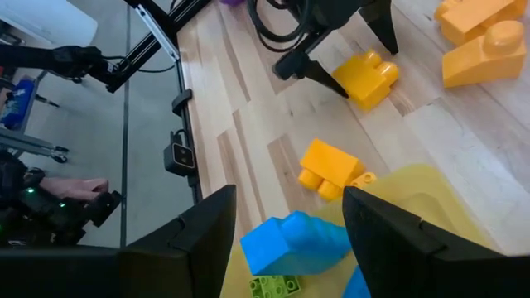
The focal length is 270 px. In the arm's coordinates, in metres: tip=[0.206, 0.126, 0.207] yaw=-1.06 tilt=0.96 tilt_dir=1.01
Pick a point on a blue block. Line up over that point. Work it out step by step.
Blue block: at (296, 245)
Where the gripper would land: (396, 246)
Gap right in the image ~ -0.052 m
Gap up in the image ~ -0.007 m
Image right, in the arm's axes = (cos(yaw), sin(yaw)) = (cos(-1.06), sin(-1.06)) = (0.489, -0.872)
Image up, in the arm's axes = (-sin(yaw), cos(yaw)) = (0.872, 0.489)
Move = gap right * image right + gap up * image up = -0.052 * (0.489, -0.872) + (-0.007) * (0.872, 0.489) = (-0.032, 0.042) m
New position = tip + move = (0.206, 0.126) + (-0.032, 0.042) = (0.174, 0.168) m
Distance to move = sqrt((-0.032)**2 + 0.042**2) = 0.053 m
Lined up before the move (within 0.02 m)? 0.053 >= 0.02, so no
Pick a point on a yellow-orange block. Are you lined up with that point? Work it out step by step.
Yellow-orange block: at (367, 75)
Where the gripper would land: (396, 246)
Gap right in the image ~ 0.009 m, ignoring height (the point only appears left of the landing spot because of the viewpoint)
Gap up in the image ~ 0.193 m
Image right, in the arm's axes = (cos(yaw), sin(yaw)) = (cos(-1.06), sin(-1.06)) = (0.489, -0.872)
Image up, in the arm's axes = (-sin(yaw), cos(yaw)) = (0.872, 0.489)
Move = gap right * image right + gap up * image up = 0.009 * (0.489, -0.872) + 0.193 * (0.872, 0.489) = (0.173, 0.087) m
New position = tip + move = (0.206, 0.126) + (0.173, 0.087) = (0.379, 0.213) m
Distance to move = sqrt(0.173**2 + 0.087**2) = 0.194 m
Lined up (within 0.02 m)? 0.194 >= 0.02, so no
